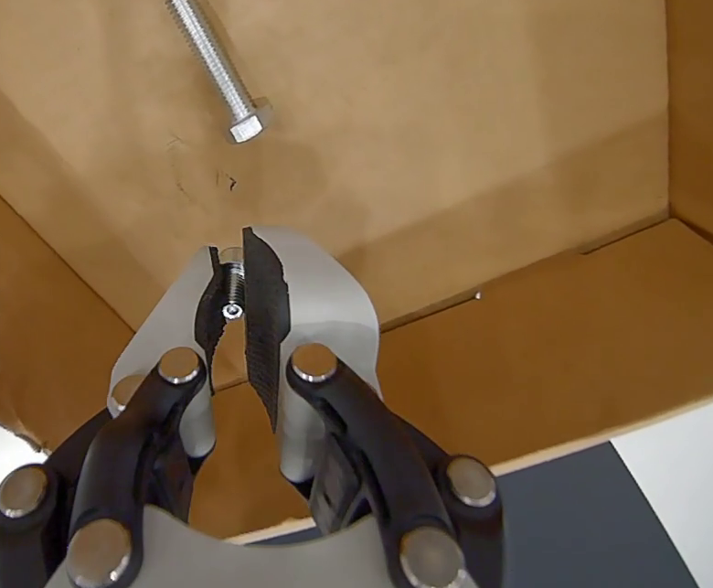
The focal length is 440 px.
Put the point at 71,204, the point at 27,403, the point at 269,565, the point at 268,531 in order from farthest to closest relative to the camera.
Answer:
the point at 268,531
the point at 71,204
the point at 27,403
the point at 269,565

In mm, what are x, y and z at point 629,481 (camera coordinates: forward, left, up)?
(755, -410, -286)

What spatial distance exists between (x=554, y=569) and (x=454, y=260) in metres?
0.72

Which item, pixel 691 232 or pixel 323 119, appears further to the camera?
pixel 691 232

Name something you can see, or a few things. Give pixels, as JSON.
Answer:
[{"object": "bolt", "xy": [230, 295]}]

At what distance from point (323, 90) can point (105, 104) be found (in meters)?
0.06

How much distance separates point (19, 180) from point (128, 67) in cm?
5.2

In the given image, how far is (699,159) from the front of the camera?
0.483 ft

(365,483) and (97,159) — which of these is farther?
(97,159)

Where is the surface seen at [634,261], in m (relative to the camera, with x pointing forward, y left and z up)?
(0.167, -0.095, 0.011)

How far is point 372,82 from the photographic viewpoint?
12.5 centimetres

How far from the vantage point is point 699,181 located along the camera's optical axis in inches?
6.01

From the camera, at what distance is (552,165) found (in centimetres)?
15.3

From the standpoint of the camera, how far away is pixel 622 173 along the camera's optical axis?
0.522 ft

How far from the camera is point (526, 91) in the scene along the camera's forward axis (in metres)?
0.14

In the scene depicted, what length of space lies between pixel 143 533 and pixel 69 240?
4.55 inches

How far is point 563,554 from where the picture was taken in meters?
0.72

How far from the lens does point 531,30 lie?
125 millimetres
